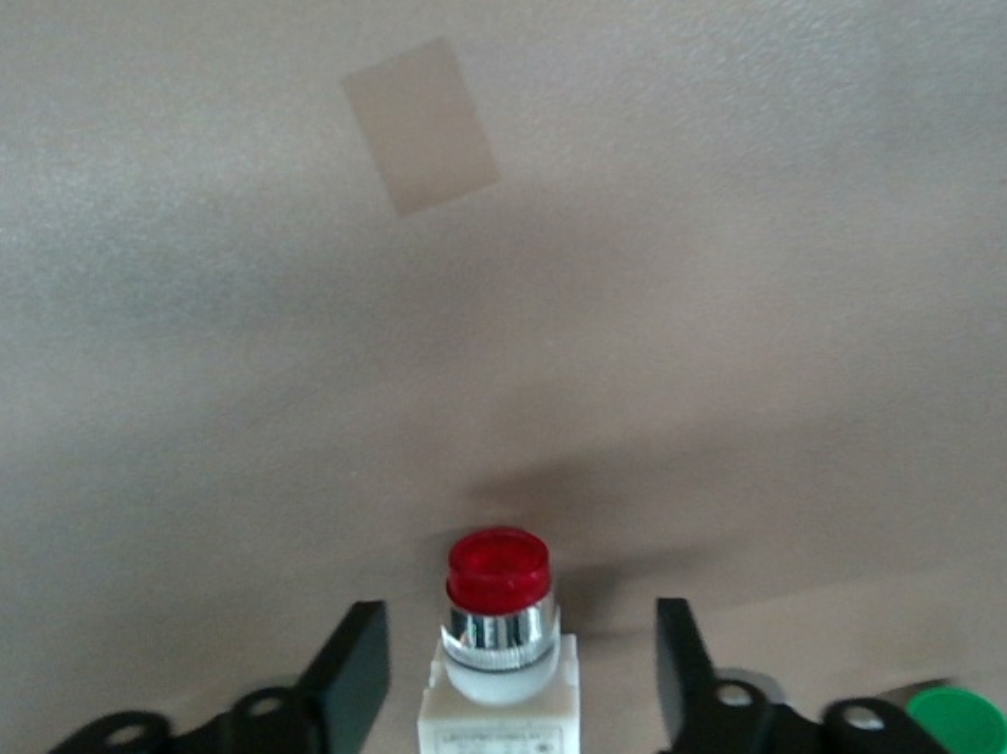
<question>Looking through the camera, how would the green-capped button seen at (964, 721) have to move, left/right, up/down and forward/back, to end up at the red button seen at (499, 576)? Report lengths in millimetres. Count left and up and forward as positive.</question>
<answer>(116, 44, -23)</answer>
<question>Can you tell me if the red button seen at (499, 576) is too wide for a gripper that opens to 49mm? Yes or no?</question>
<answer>No.</answer>
